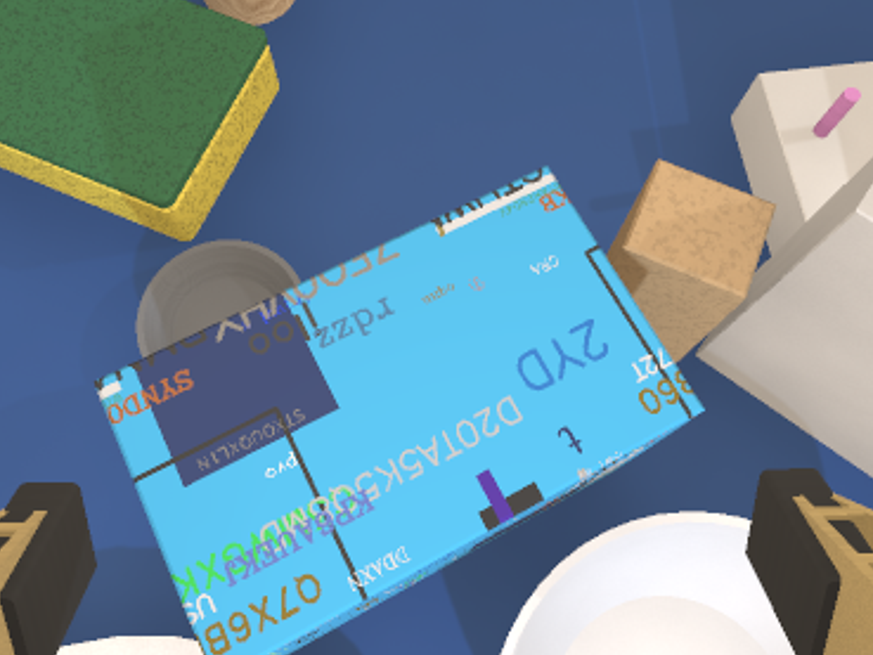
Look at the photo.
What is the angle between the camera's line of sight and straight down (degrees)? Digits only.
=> 17
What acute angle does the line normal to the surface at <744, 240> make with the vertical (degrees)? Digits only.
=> 0
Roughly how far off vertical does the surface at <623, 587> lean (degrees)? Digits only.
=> 36
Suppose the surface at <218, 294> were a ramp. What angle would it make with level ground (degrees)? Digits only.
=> 1
